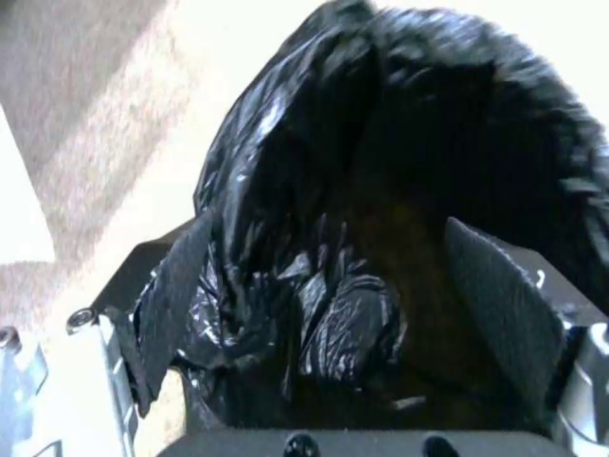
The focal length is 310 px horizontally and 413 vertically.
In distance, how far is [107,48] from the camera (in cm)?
42.1

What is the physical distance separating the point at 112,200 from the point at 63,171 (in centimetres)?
6.5

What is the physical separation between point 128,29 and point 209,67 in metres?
0.117

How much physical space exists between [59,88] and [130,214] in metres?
0.159

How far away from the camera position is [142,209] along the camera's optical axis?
39.7 centimetres

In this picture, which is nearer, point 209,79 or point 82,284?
point 82,284

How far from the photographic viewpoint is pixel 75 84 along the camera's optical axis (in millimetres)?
406

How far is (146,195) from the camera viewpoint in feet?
1.316

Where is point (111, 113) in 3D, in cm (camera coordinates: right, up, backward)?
(-25.6, 11.4, -40.9)

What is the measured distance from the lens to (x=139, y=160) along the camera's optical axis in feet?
1.334

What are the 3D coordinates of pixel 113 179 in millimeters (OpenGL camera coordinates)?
(-245, 47, -396)

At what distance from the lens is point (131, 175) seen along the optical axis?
0.401 m

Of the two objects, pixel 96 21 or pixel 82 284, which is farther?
pixel 96 21

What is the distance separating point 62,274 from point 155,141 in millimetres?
163

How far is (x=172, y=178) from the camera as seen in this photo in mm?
412

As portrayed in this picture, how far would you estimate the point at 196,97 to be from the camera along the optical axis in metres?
0.436

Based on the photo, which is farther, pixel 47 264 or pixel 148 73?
pixel 148 73

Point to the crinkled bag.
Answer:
(330, 254)
